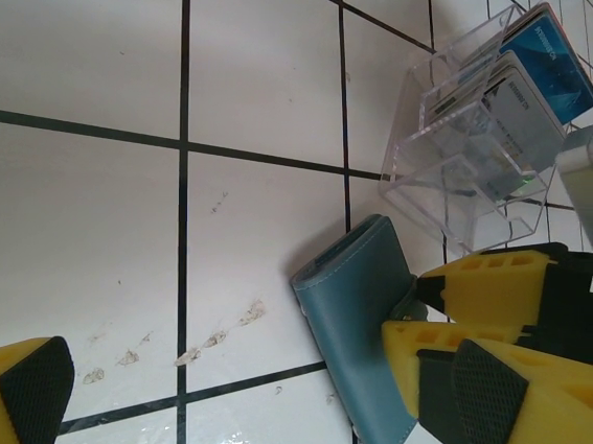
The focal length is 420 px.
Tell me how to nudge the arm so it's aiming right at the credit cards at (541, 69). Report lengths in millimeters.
168 mm right and 37 mm up to line up with the credit cards at (541, 69).
